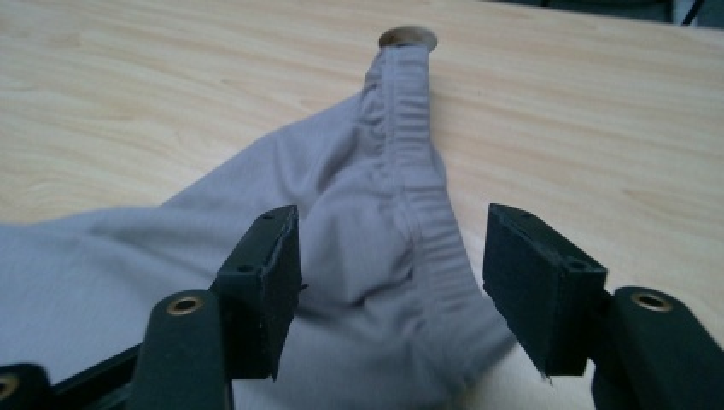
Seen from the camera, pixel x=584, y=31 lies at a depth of 30.2 centimetres.
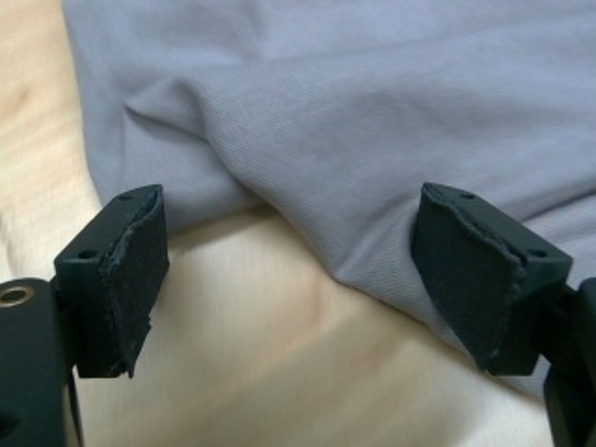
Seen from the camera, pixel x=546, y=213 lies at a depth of 11.0 centimetres.
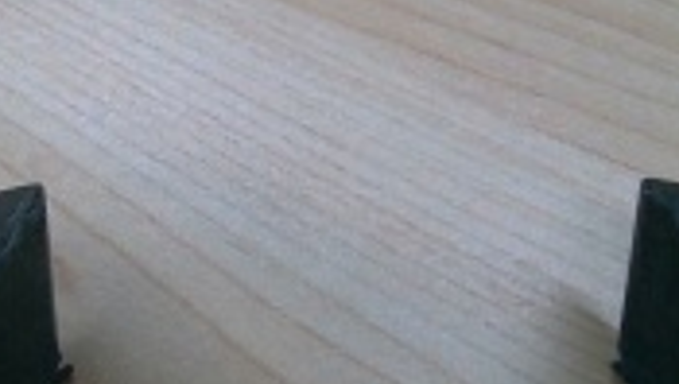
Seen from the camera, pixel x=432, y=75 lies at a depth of 13.9 centimetres.
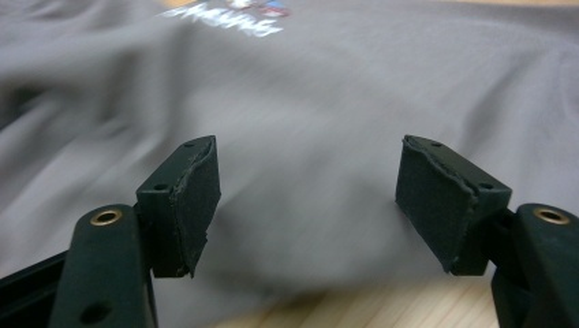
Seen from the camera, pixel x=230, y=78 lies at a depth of 18.5 centimetres.
